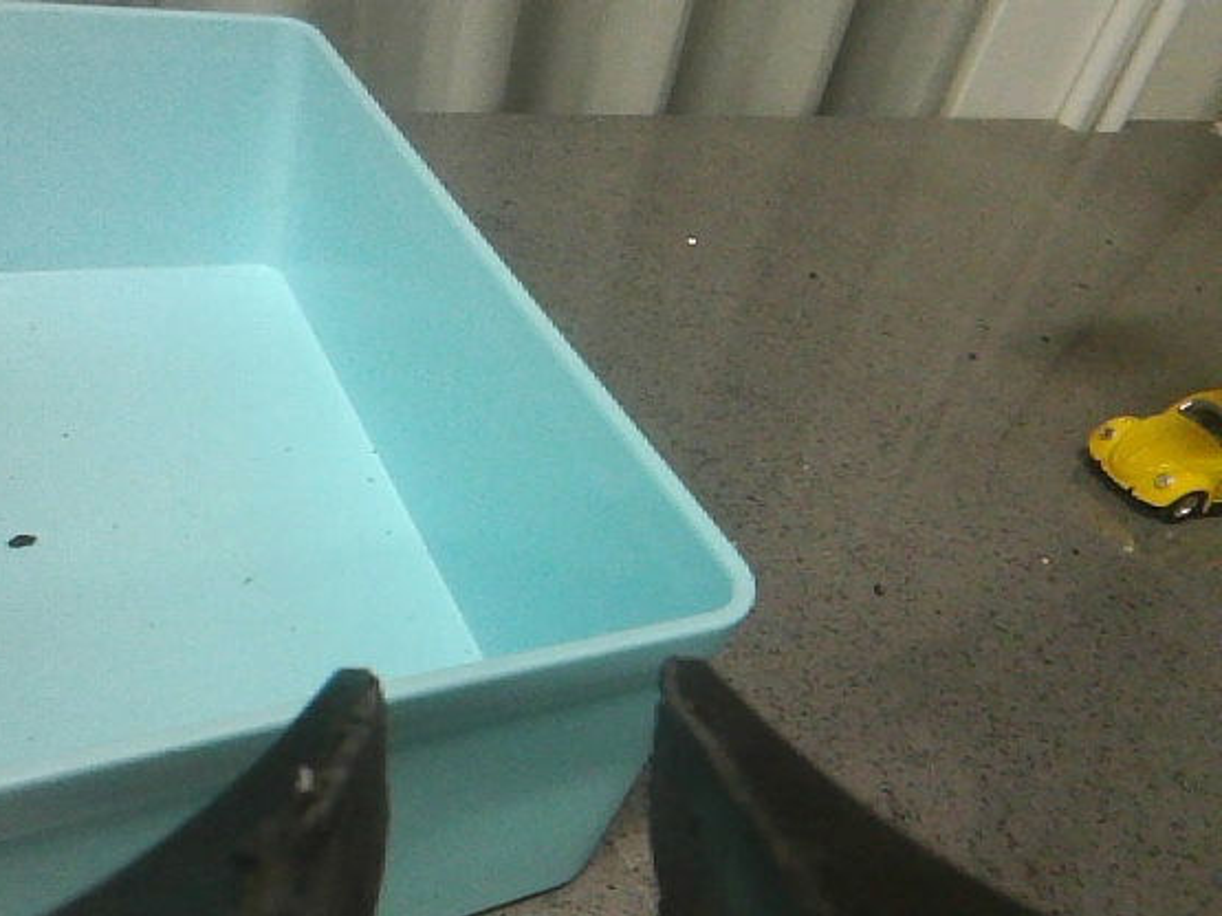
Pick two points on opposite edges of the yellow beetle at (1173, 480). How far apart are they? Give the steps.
Actual span: about 4.4 cm
Endpoints: (1154, 417), (1185, 518)
Span in the image = sqrt((1185 - 1154)^2 + (518 - 417)^2) = 106 px
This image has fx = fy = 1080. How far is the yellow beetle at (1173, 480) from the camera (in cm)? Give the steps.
Distance = focal length * actual span / span in the image = 1080 * 4.4 / 106 = 44.8 cm
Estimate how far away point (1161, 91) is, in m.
0.93
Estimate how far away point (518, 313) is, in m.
0.27
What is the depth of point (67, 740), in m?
0.27
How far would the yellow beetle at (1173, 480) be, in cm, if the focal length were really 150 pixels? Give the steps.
Distance = focal length * actual span / span in the image = 150 * 4.4 / 106 = 6.2 cm
